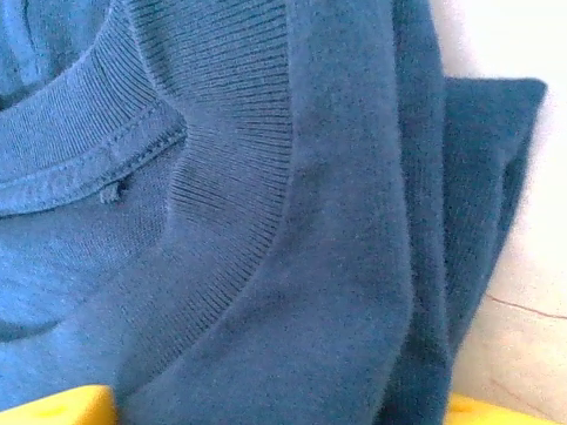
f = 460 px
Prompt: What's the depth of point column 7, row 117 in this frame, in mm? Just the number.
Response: 107

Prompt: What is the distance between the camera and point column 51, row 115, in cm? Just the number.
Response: 10.2

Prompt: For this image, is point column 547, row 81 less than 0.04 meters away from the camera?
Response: No

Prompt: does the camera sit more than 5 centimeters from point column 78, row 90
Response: Yes

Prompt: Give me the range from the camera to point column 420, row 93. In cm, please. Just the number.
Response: 7.3

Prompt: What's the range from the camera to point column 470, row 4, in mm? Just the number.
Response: 81

